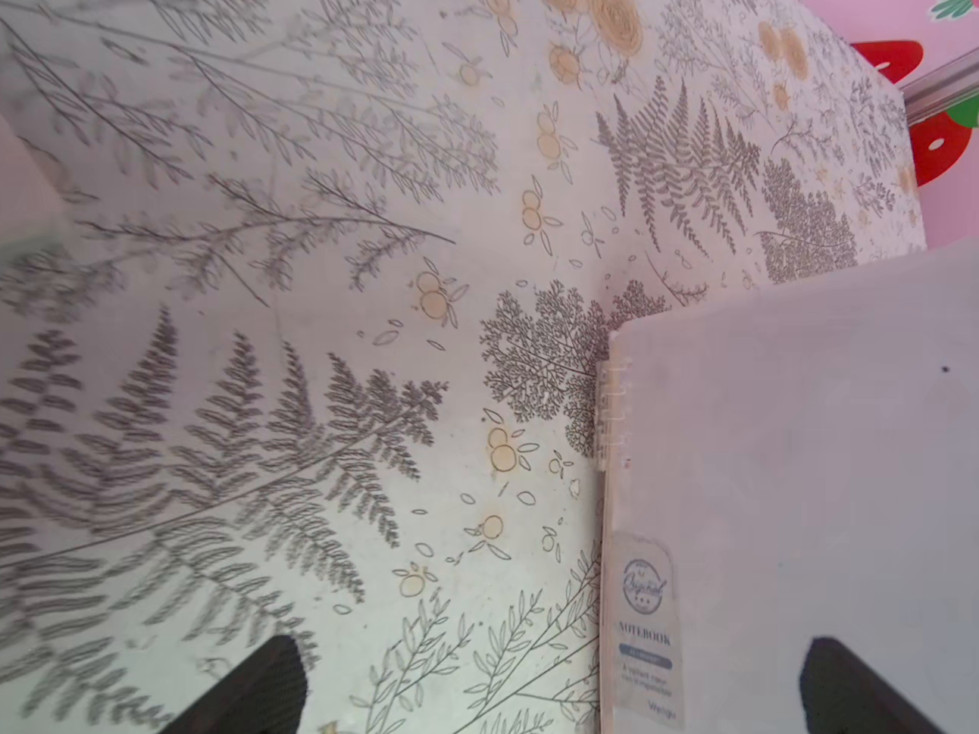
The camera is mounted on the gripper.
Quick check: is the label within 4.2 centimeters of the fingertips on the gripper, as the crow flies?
no
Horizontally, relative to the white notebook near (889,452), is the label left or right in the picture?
left
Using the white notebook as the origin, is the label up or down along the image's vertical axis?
down
